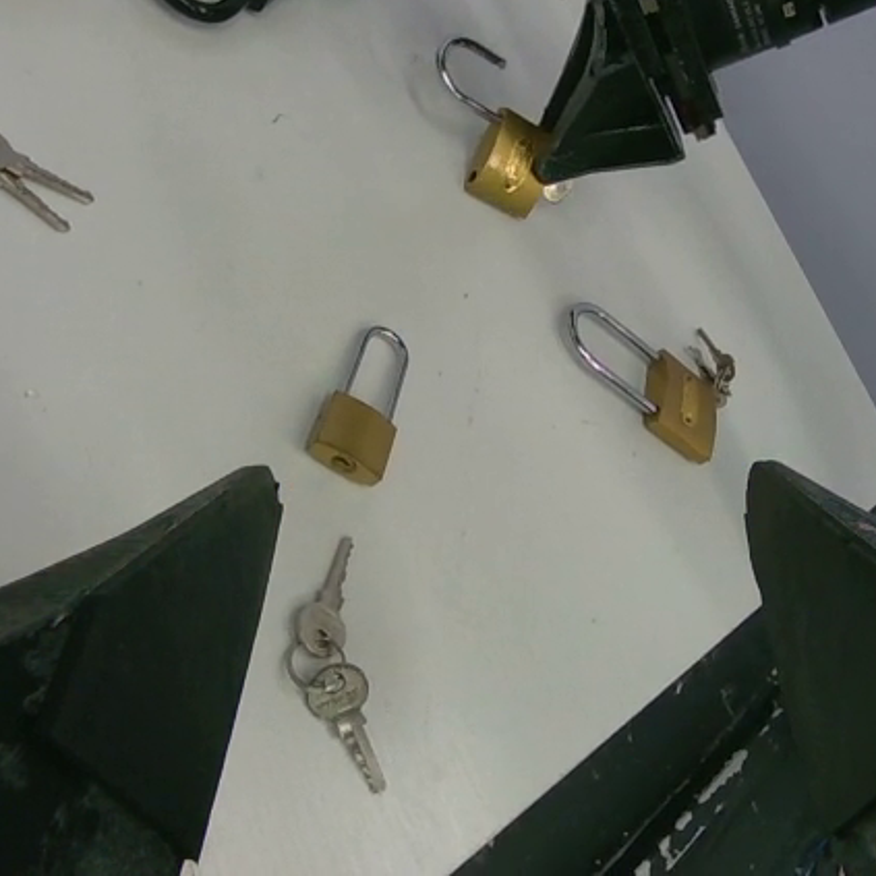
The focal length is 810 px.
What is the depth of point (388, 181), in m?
0.396
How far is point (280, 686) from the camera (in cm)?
25.6
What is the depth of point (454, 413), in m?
0.359
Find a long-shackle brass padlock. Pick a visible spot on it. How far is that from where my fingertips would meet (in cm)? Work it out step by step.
Where the fingertips would meet: pixel (509, 482), depth ≈ 14.9 cm
Long-shackle brass padlock: pixel (678, 400), depth ≈ 46.1 cm
Forward = object depth − fingertip depth = 46.1 − 14.9 = 31.2 cm
Right of the fingertips ≈ 9.1 cm
Down from the fingertips ≈ -0.6 cm
Total distance = √(forward² + right² + down²) = √(31.2² + 9.1² + (-0.6)²) = 32.5 cm
